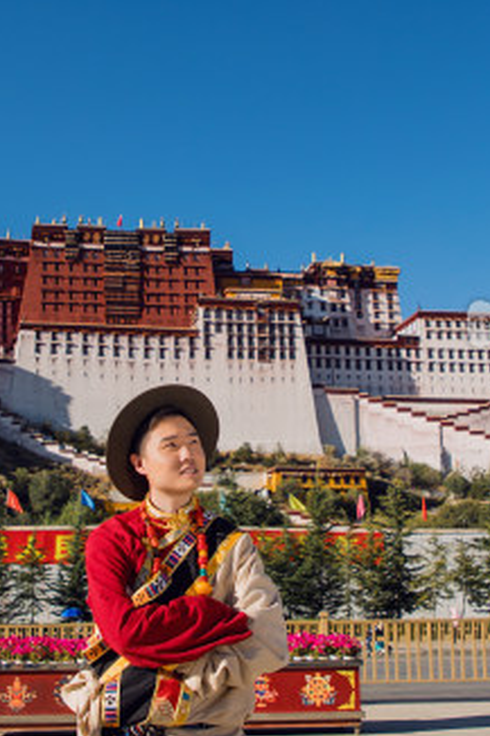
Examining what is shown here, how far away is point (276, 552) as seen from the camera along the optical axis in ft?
134

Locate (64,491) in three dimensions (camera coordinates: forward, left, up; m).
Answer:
(62.99, 9.99, -6.82)

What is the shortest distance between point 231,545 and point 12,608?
38346mm

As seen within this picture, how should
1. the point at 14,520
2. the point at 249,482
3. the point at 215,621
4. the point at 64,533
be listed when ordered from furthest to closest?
1. the point at 249,482
2. the point at 14,520
3. the point at 64,533
4. the point at 215,621

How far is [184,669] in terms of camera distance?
290 centimetres

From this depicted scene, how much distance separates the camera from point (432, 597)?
133 feet

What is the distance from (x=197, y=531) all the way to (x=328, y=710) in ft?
32.4

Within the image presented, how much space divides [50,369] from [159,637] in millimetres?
74835

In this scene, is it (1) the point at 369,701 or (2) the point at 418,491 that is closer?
(1) the point at 369,701

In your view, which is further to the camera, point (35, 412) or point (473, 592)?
point (35, 412)

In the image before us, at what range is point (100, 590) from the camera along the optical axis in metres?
3.00

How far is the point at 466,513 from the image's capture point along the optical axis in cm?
5907

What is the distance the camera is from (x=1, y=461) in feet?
222

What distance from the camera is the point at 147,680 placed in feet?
9.67

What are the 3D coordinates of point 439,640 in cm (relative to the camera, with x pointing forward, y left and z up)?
(1787, -300, -421)

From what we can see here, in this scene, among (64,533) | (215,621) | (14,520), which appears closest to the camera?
(215,621)

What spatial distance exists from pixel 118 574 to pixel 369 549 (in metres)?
38.3

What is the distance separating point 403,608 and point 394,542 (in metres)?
2.42

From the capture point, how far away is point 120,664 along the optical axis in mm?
2995

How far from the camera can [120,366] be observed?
78.3 metres

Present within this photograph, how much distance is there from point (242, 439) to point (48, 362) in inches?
555

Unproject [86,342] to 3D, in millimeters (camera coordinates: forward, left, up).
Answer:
(78332, 10923, 1756)

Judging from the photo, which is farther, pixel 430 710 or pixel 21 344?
pixel 21 344
